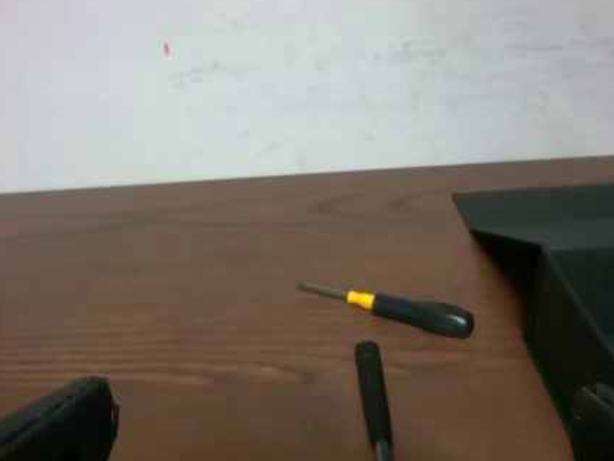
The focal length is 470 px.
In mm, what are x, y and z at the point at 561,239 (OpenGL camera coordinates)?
(168, -6, -297)

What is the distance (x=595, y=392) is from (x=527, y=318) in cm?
25.8

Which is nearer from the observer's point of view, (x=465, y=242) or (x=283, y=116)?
(x=465, y=242)

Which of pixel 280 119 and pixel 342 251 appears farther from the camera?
pixel 280 119

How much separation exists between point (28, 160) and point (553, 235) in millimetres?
633

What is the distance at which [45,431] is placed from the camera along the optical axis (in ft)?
0.256

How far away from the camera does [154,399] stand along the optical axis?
321mm

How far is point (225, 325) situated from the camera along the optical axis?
0.379 metres

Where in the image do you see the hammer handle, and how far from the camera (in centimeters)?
(372, 412), 28.2 centimeters

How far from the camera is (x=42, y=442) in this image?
78 mm

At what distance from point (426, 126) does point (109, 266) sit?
0.396m

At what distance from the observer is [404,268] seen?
0.419 metres

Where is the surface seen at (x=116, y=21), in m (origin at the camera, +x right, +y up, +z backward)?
(-0.212, 0.234, -0.548)

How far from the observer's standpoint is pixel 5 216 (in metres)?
0.606

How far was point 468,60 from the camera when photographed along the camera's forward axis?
54.1cm

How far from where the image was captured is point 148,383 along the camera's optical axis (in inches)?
13.17

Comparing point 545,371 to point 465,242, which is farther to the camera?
point 465,242

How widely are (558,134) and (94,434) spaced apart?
62.6cm
